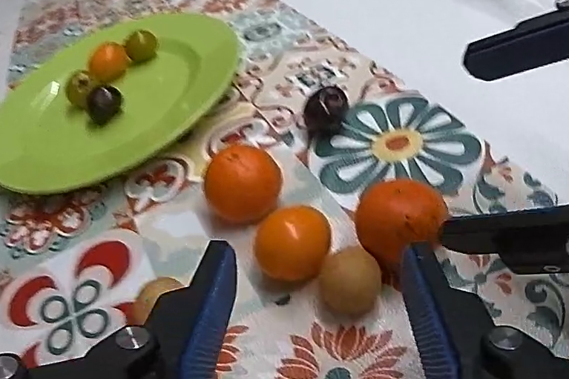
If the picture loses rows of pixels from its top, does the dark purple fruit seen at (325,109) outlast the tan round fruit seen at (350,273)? No
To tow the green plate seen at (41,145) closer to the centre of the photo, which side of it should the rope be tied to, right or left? Right
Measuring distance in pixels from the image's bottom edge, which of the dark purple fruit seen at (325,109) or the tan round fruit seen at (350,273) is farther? The dark purple fruit
